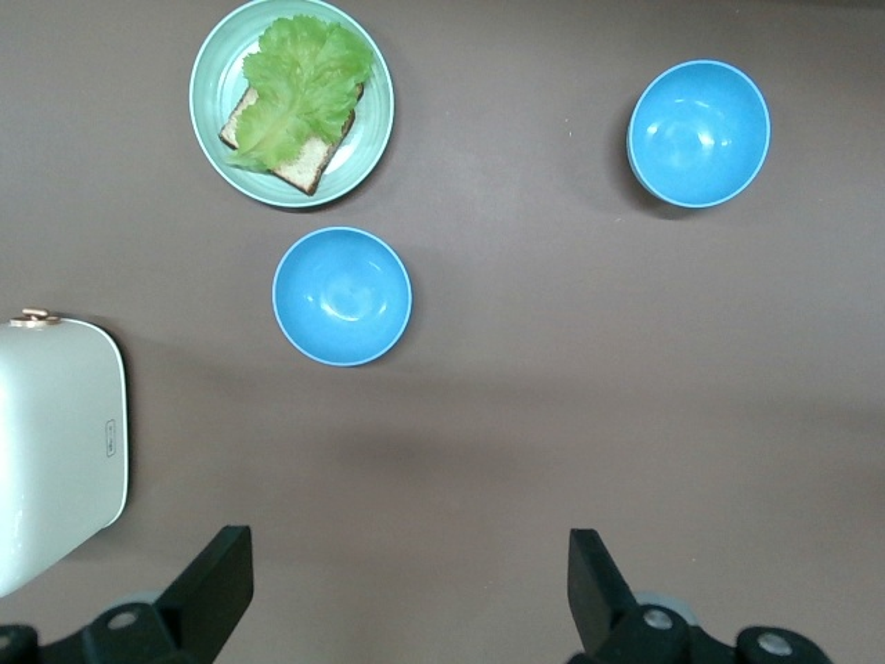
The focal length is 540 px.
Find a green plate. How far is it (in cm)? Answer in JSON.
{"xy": [219, 83], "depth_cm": 53.3}
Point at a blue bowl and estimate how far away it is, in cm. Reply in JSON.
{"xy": [699, 134], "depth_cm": 54.3}
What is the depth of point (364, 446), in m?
0.594
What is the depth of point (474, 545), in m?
0.610
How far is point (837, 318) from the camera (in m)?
0.579
